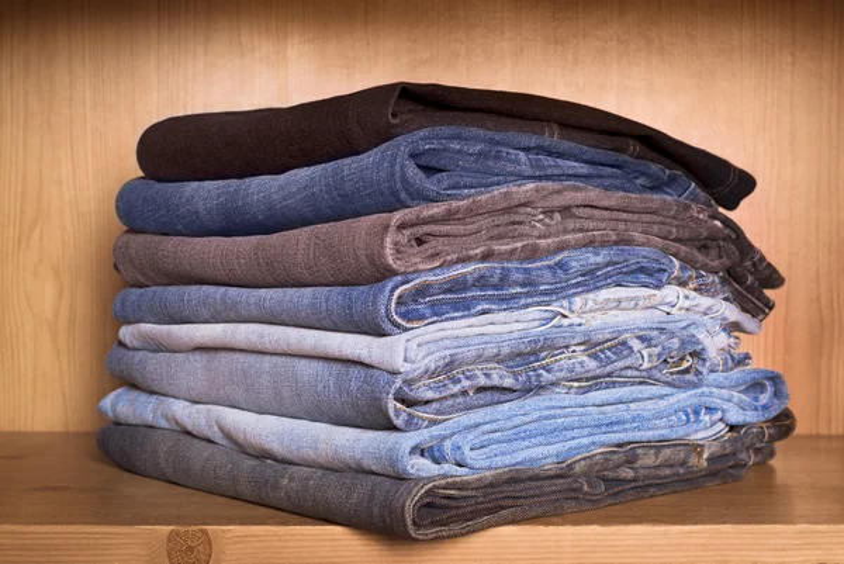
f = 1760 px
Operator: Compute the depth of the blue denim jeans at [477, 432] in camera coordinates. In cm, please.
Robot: Roughly 98.9 cm.
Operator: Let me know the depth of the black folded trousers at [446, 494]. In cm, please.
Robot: Roughly 96.4 cm.
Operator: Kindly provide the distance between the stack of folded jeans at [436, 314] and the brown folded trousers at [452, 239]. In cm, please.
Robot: Roughly 4.4 cm.
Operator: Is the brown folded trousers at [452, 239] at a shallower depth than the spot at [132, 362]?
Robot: Yes.
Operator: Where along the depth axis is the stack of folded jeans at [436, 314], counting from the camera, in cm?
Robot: Roughly 98.3 cm.
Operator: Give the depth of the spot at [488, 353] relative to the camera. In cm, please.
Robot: Roughly 99.7 cm.
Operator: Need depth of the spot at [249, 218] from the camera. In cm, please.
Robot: Roughly 109.4 cm.
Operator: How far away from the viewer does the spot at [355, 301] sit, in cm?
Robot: Roughly 98.1 cm.
